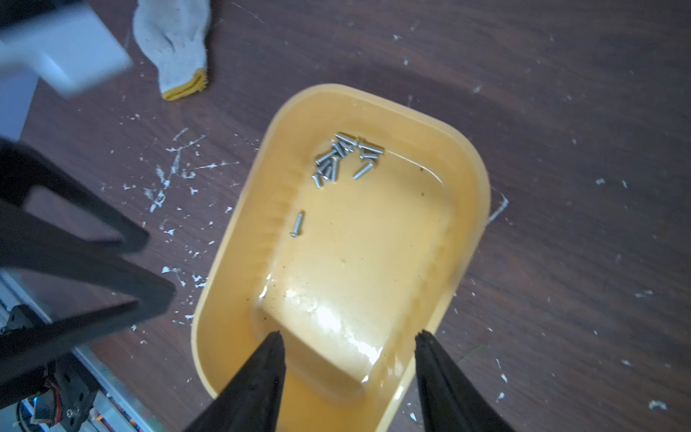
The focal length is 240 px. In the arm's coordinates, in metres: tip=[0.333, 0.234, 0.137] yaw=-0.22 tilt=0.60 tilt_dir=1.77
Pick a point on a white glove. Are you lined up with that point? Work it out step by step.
White glove: pixel (175, 49)
Going straight down, the gripper lands at: (385, 284)
Error right in the picture: about -0.243 m
Error up in the picture: about 0.245 m
Picture right, in the arm's axes = (cos(yaw), sin(yaw)) = (cos(-0.22), sin(-0.22)) = (0.976, -0.218)
Picture up, in the arm's axes = (-sin(yaw), cos(yaw)) = (0.218, 0.976)
Move = error right * picture right + error up * picture up = -0.243 * (0.976, -0.218) + 0.245 * (0.218, 0.976) = (-0.184, 0.292) m
New position = tip + move = (0.333, 0.234) + (-0.184, 0.292) = (0.149, 0.526) m
Length of the move = sqrt((-0.184)^2 + 0.292^2) = 0.345 m
Lined up (within 0.02 m)? 0.345 >= 0.02, so no
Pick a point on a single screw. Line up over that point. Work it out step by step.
Single screw: pixel (298, 223)
Going straight down, the gripper lands at: (385, 284)
Error right in the picture: about -0.087 m
Error up in the picture: about 0.051 m
Picture right, in the arm's axes = (cos(yaw), sin(yaw)) = (cos(-0.22), sin(-0.22)) = (0.976, -0.218)
Picture up, in the arm's axes = (-sin(yaw), cos(yaw)) = (0.218, 0.976)
Move = error right * picture right + error up * picture up = -0.087 * (0.976, -0.218) + 0.051 * (0.218, 0.976) = (-0.074, 0.069) m
New position = tip + move = (0.333, 0.234) + (-0.074, 0.069) = (0.259, 0.303) m
Length of the move = sqrt((-0.074)^2 + 0.069^2) = 0.101 m
Lined up before moving (within 0.02 m)? 0.101 >= 0.02, so no
